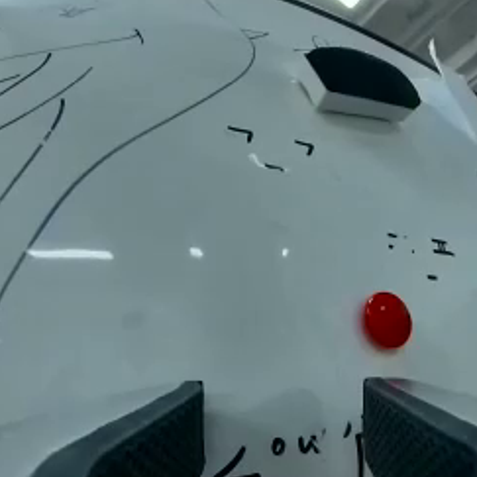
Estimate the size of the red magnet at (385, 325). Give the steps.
Real size ≈ 3.0 cm
Edge pixels: (385, 291), (385, 350)
Size in the image = 350 - 291 = 59 px
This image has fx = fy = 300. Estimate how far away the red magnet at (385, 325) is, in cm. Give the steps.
Depth = focal length × real size / size in the image = 300 × 3.0 / 59 = 15.3 cm
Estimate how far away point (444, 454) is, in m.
0.054
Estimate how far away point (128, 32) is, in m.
0.194
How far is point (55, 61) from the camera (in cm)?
15.3
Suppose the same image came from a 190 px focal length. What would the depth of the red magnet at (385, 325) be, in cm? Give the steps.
Depth = focal length × real size / size in the image = 190 × 3.0 / 59 = 9.7 cm
